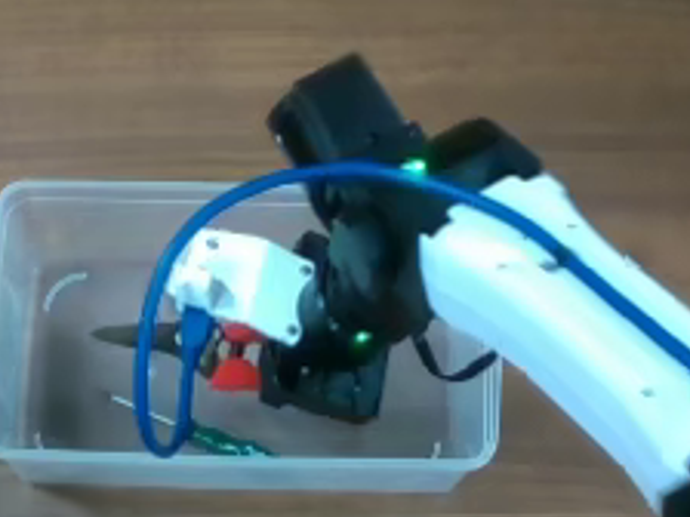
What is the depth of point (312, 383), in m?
0.77
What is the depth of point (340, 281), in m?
0.73
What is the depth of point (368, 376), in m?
0.79
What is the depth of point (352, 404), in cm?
77.5
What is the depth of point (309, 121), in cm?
70.5
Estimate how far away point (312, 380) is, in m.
0.77
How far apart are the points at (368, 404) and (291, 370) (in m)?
0.05
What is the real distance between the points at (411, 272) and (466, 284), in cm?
4.1
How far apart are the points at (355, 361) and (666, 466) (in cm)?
29.3
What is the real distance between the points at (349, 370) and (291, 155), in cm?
12.7
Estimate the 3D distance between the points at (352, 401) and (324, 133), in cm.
15.6
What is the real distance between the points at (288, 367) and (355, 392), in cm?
4.2
